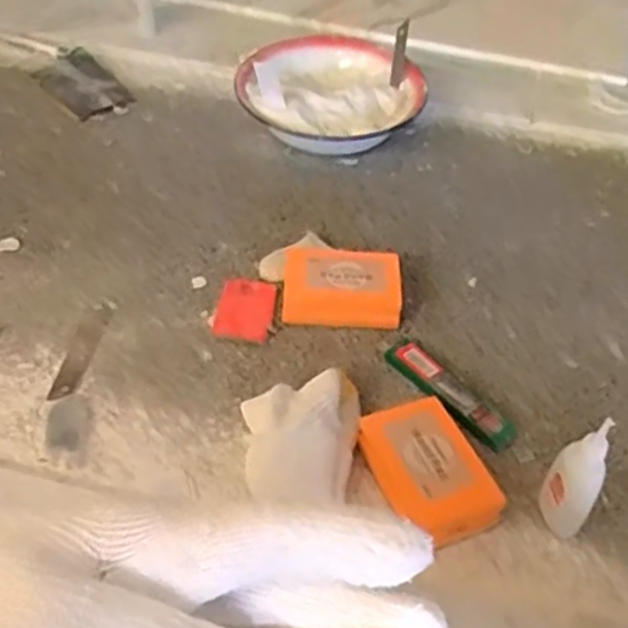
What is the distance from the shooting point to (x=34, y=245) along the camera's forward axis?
703 millimetres

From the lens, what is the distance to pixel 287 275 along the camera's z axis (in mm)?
651

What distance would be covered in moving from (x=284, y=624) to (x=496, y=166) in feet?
2.138

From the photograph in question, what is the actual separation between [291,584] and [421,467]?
0.290 meters

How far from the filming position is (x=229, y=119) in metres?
0.830

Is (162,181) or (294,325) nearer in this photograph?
(294,325)

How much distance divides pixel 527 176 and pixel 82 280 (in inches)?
17.39

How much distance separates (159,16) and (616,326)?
642mm

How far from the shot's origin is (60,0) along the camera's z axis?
100.5 centimetres

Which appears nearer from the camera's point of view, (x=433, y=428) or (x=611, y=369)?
(x=433, y=428)

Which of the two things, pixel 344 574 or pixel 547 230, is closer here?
pixel 344 574

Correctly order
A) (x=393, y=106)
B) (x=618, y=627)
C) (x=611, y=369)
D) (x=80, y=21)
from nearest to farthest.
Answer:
(x=618, y=627) → (x=611, y=369) → (x=393, y=106) → (x=80, y=21)

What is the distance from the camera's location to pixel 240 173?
0.774 m

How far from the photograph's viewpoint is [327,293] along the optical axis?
63.3 cm

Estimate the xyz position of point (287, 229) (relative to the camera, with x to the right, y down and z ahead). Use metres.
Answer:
(-0.024, -0.077, 0.723)

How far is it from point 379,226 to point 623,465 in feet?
1.008

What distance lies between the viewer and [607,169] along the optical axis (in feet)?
2.646

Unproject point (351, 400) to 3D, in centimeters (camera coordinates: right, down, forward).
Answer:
(2.7, 6.1, 56.3)

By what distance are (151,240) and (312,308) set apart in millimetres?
169

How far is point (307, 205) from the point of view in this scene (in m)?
0.744

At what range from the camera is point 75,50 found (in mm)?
896

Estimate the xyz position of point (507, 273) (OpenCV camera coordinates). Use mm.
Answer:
(170, -35, 698)

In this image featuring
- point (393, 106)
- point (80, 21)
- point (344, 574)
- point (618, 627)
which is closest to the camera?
point (344, 574)
